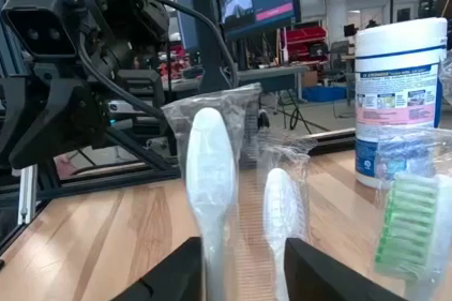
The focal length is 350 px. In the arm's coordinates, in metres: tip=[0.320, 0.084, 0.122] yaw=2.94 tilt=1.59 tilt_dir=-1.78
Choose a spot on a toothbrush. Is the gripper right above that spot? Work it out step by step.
Toothbrush: at (283, 207)
Going straight down, the gripper lands at: (244, 251)
Error right in the image ≈ 0.016 m
Error up in the image ≈ 0.011 m
Image right, in the arm's axes = (cos(yaw), sin(yaw)) = (cos(2.94), sin(2.94)) = (-0.980, 0.200)
Image up, in the arm's axes = (-sin(yaw), cos(yaw)) = (-0.200, -0.980)
Move = error right × image right + error up × image up = 0.016 × (-0.980, 0.200) + 0.011 × (-0.200, -0.980) = (-0.018, -0.008) m
Goal = tip + move = (0.320, 0.084) + (-0.018, -0.008) = (0.302, 0.076) m
Distance to move = √((-0.018)² + (-0.008)²) = 0.01970 m
Lined up (within 0.02 m)? 0.01970 < 0.02, so yes
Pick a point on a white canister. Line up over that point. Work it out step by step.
White canister: at (400, 47)
Going straight down, the gripper lands at: (244, 251)
Error right in the image ≈ 0.230 m
Error up in the image ≈ 0.358 m
Image right, in the arm's axes = (cos(yaw), sin(yaw)) = (cos(2.94), sin(2.94)) = (-0.980, 0.200)
Image up, in the arm's axes = (-sin(yaw), cos(yaw)) = (-0.200, -0.980)
Move = error right × image right + error up × image up = 0.230 × (-0.980, 0.200) + 0.358 × (-0.200, -0.980) = (-0.297, -0.305) m
Goal = tip + move = (0.320, 0.084) + (-0.297, -0.305) = (0.023, -0.221) m
Distance to move = √((-0.297)² + (-0.305)²) = 0.426 m
Lined up already (within 0.02 m)? 0.426 ≥ 0.02, so no
